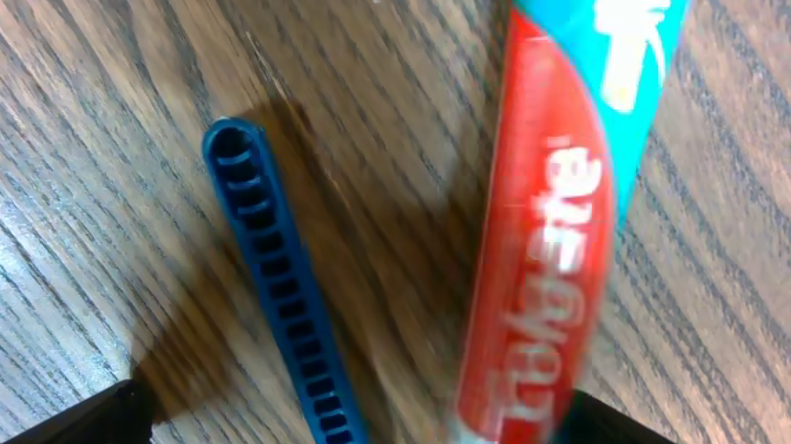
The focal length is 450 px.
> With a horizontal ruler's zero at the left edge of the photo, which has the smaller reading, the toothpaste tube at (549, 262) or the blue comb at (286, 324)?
the blue comb
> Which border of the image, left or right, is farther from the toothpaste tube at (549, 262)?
left
